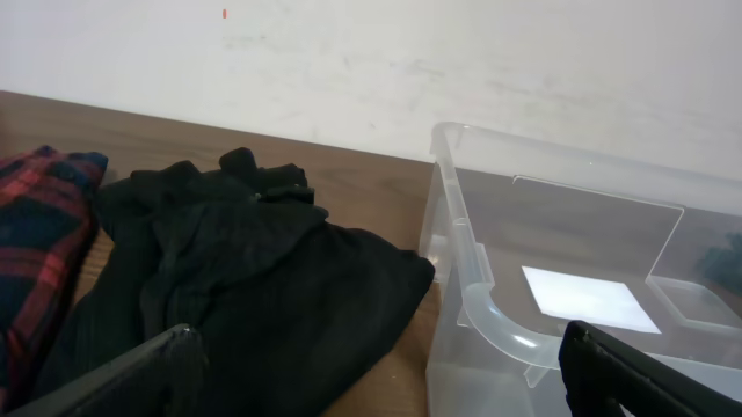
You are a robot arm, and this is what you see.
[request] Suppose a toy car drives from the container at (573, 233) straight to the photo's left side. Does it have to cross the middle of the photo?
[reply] yes
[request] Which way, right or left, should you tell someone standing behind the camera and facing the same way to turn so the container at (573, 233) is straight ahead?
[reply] right
